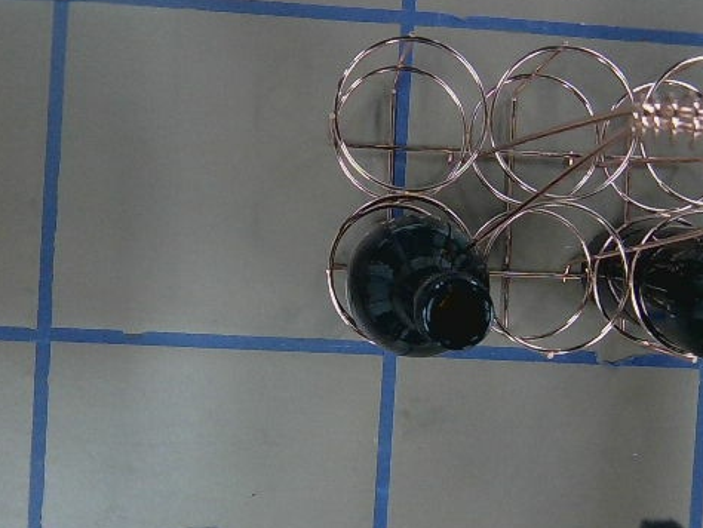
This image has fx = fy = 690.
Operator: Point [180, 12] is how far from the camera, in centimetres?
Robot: 49.0 cm
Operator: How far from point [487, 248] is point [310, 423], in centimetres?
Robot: 17.7 cm
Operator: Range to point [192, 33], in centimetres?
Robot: 49.0 cm
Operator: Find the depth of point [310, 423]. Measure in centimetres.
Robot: 49.1 cm
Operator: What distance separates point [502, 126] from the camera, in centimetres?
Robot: 49.6 cm
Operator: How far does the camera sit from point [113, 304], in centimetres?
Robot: 48.9 cm
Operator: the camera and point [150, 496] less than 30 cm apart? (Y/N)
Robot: N
